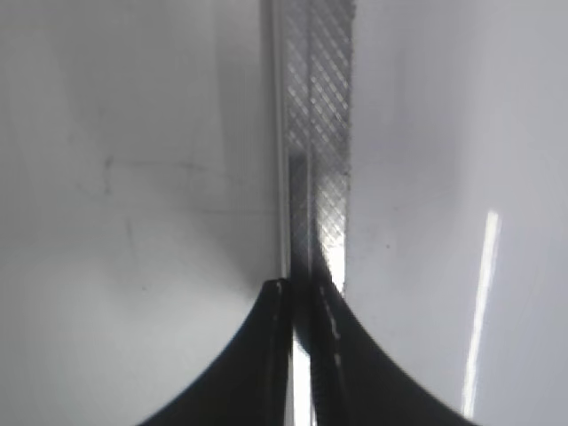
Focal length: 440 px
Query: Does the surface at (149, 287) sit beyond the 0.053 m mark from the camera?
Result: yes
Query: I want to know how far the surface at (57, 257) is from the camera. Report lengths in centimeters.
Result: 11.3
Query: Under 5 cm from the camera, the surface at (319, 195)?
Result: no
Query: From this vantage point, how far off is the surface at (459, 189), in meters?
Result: 0.121
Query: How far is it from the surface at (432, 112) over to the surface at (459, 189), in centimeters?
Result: 2.4
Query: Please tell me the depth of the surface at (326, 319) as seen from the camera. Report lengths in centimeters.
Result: 9.5
